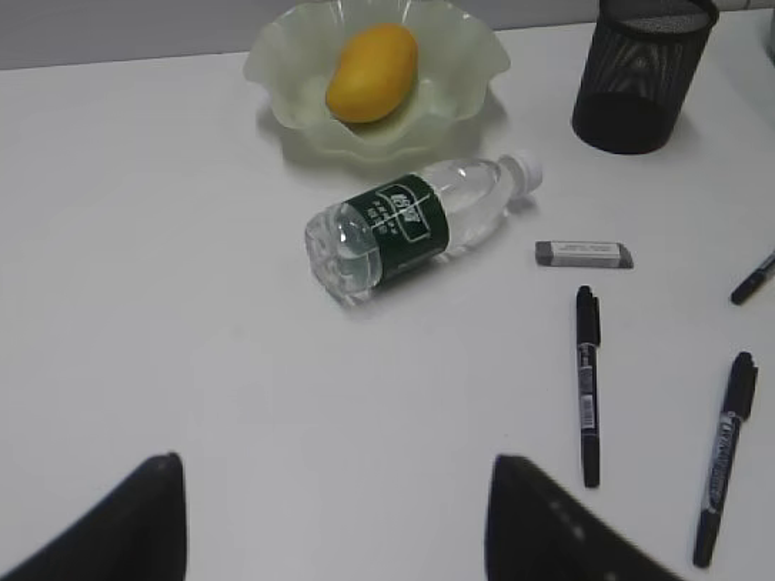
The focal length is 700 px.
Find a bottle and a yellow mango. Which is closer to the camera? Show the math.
Bottle: pixel (443, 207), depth ≈ 44.9 cm
Yellow mango: pixel (377, 67), depth ≈ 56.0 cm
Depths: 44.9 < 56.0
Closer: bottle
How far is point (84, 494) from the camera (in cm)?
38.0
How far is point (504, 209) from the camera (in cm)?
51.7
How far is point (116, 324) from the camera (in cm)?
45.9
